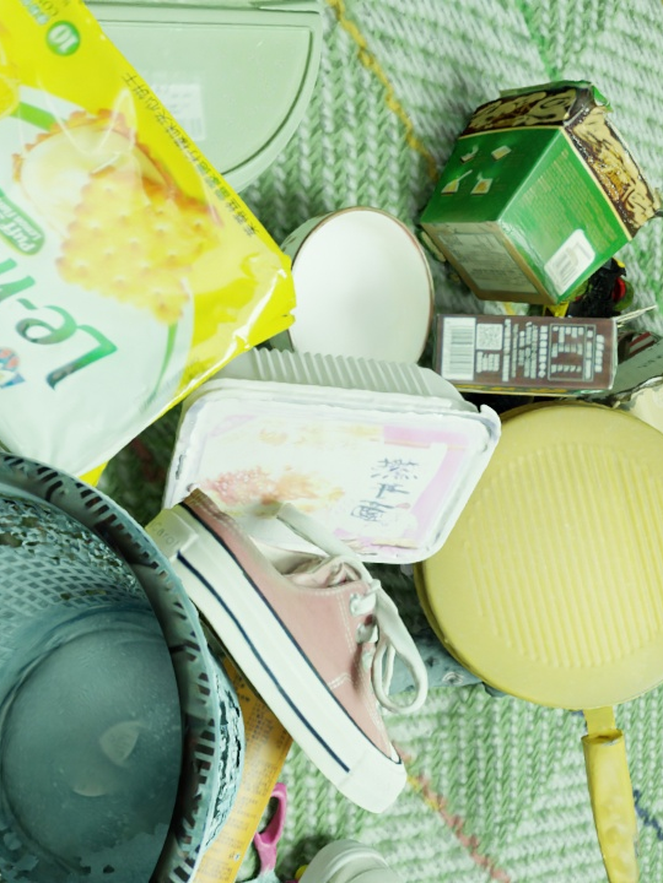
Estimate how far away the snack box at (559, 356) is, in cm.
69.9
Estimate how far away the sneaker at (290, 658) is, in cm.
59.0
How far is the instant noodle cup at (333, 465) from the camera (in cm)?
63.5
